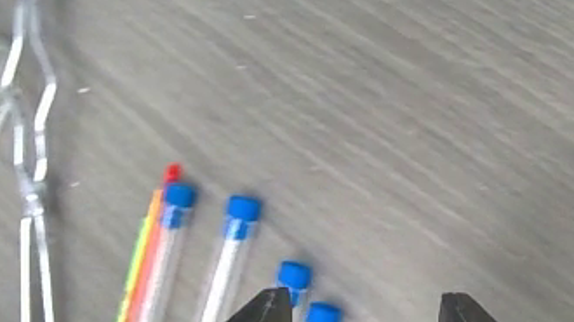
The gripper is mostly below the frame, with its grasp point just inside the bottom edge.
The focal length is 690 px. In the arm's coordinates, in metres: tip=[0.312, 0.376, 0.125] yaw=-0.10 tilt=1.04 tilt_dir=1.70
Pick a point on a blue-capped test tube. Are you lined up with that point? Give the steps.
Blue-capped test tube: pixel (240, 213)
Going straight down, the gripper lands at: (475, 309)
Error right in the image ≈ -0.092 m
Error up in the image ≈ 0.039 m
Image right, in the arm's axes = (cos(yaw), sin(yaw)) = (cos(-0.10), sin(-0.10)) = (0.995, -0.100)
Image up, in the arm's axes = (-sin(yaw), cos(yaw)) = (0.100, 0.995)
Move = error right * image right + error up * image up = -0.092 * (0.995, -0.100) + 0.039 * (0.100, 0.995) = (-0.088, 0.048) m
Goal = tip + move = (0.312, 0.376) + (-0.088, 0.048) = (0.224, 0.424) m
Distance to move = sqrt((-0.088)^2 + 0.048^2) = 0.100 m
Lined up (within 0.02 m)? 0.100 >= 0.02, so no
